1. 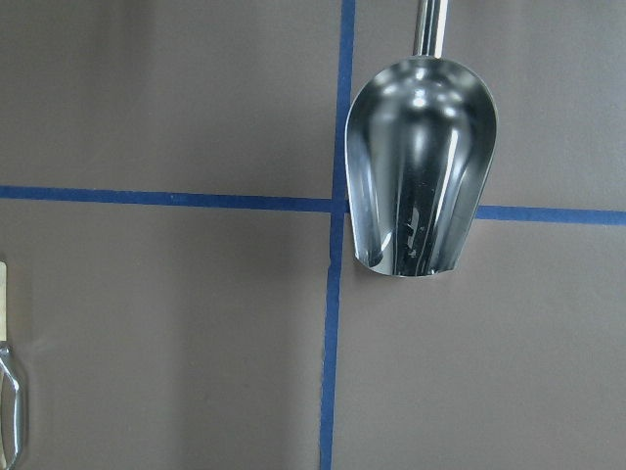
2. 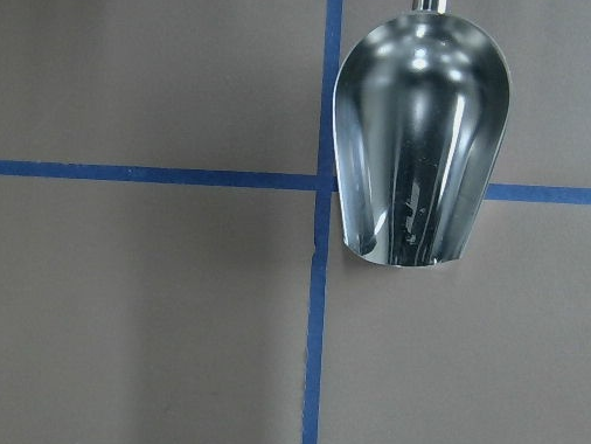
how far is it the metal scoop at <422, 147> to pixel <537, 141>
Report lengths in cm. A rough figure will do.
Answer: 8 centimeters
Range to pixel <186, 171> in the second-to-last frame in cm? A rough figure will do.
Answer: 35 centimeters
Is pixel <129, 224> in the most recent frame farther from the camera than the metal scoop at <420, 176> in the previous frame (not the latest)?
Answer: yes
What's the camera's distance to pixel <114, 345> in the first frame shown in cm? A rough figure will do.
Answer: 35 centimeters
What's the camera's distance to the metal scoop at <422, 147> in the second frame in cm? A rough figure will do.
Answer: 30 centimeters
